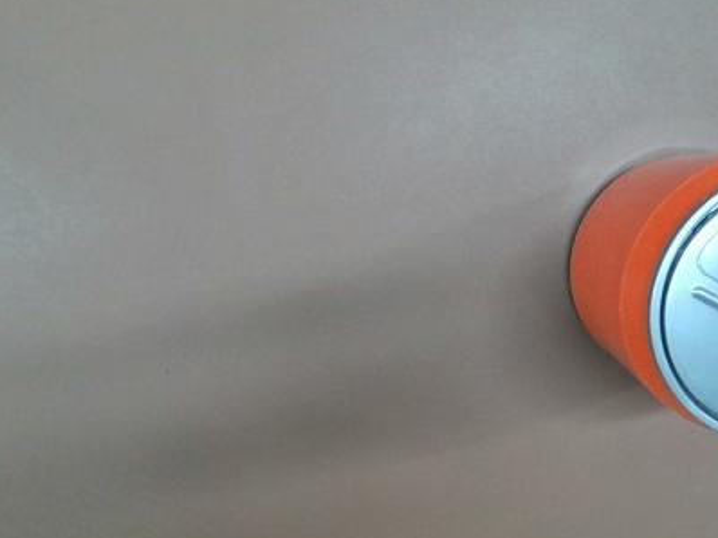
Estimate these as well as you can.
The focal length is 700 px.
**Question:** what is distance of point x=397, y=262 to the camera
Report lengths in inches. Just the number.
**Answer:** 23.8

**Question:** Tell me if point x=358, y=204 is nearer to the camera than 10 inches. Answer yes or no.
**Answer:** No.

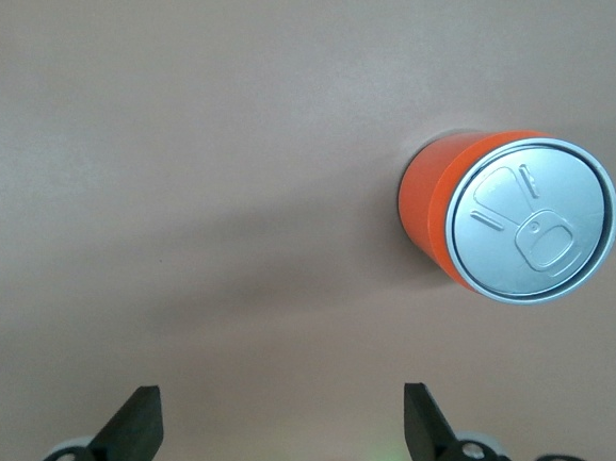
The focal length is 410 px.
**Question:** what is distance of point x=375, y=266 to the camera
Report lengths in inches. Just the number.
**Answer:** 24.4

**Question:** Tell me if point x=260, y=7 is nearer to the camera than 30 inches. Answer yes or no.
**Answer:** Yes.

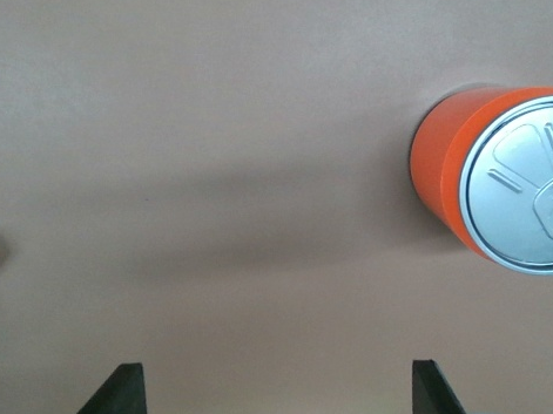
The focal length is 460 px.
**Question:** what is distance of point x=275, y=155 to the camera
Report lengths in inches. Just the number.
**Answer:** 24.2

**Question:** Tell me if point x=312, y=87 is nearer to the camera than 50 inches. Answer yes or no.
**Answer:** Yes.

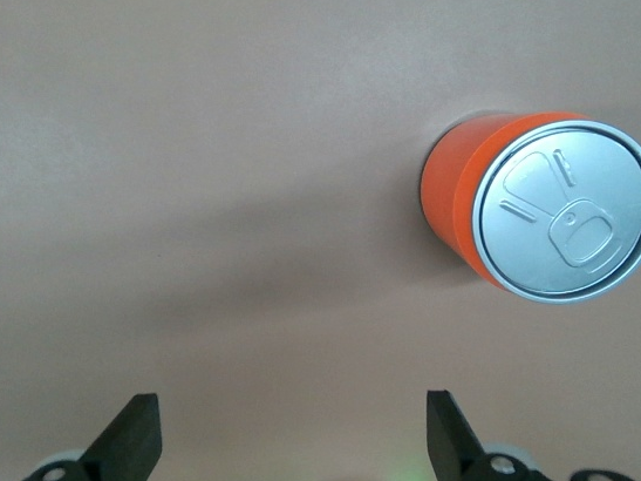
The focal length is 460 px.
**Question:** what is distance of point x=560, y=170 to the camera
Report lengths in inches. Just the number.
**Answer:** 15.2

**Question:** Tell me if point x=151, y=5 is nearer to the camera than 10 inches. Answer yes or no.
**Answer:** No.

